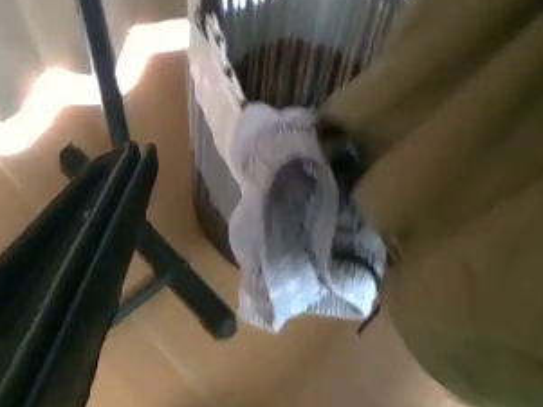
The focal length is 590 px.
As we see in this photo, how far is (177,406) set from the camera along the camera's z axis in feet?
2.755

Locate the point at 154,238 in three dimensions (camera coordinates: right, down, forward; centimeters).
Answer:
(-18.1, 5.4, 94.2)

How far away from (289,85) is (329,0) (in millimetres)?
150

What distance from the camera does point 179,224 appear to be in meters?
1.003

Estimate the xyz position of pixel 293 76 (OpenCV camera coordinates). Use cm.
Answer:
(3.6, -20.7, 94.8)

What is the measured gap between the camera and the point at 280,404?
0.853m

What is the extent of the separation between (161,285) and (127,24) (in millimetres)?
447

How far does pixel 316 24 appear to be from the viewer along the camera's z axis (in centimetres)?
91.1

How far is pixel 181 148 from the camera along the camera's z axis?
1051 mm

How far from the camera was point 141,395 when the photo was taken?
0.842 metres

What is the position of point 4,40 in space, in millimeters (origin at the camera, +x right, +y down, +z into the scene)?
(-385, -238, 879)

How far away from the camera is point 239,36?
2.750 feet

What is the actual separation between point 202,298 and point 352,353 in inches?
9.58

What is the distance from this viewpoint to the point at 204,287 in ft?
2.945

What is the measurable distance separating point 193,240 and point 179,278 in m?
0.088

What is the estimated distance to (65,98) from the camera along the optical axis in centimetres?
104.5

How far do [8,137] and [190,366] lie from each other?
0.490 m

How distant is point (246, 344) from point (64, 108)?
52.1 cm
